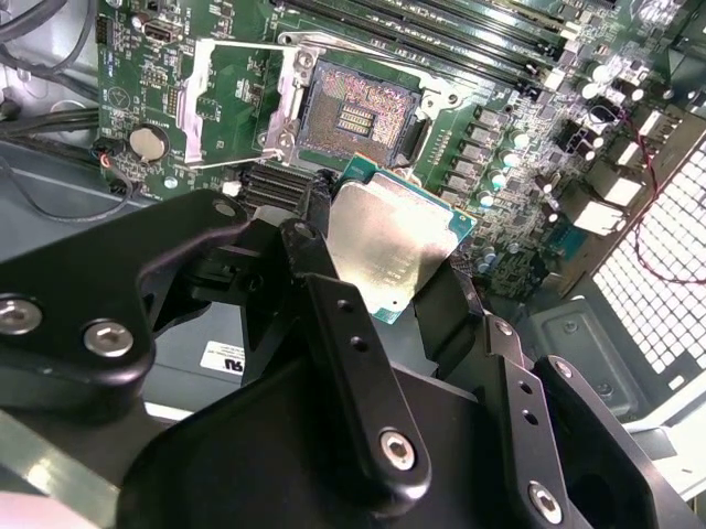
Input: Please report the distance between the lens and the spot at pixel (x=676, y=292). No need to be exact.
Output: 21 cm
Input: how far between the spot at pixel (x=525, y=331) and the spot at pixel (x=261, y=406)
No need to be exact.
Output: 24 cm
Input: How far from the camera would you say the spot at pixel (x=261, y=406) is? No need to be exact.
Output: 7 cm
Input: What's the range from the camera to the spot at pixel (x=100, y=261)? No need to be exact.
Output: 7 cm
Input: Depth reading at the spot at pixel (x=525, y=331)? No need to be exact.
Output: 27 cm
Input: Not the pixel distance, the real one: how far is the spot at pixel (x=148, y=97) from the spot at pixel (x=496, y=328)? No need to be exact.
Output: 23 cm
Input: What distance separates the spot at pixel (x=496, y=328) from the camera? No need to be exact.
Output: 12 cm
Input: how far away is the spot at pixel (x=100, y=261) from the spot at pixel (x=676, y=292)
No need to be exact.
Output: 24 cm
